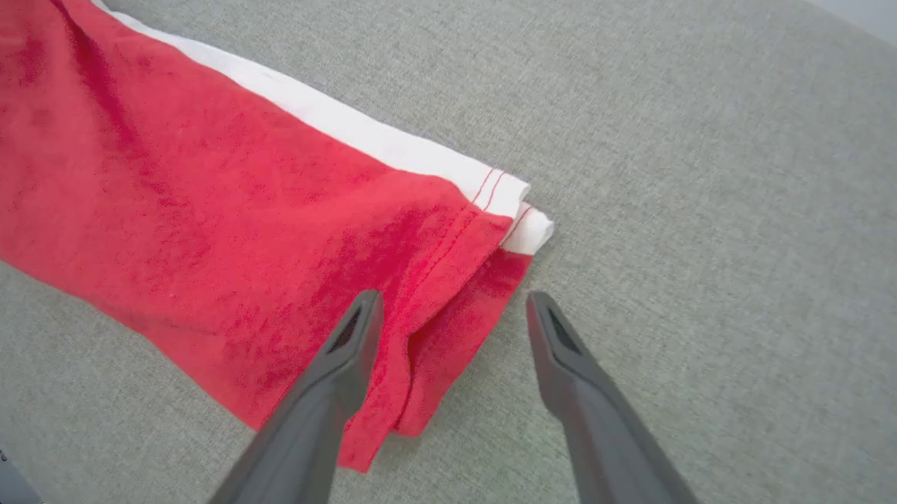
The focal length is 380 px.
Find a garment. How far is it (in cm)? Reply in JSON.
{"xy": [190, 191], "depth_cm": 15.7}
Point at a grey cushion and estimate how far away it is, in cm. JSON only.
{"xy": [723, 133], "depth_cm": 18.2}
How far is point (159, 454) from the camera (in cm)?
14.3
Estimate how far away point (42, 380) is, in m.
0.15
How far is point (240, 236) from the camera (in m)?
0.15
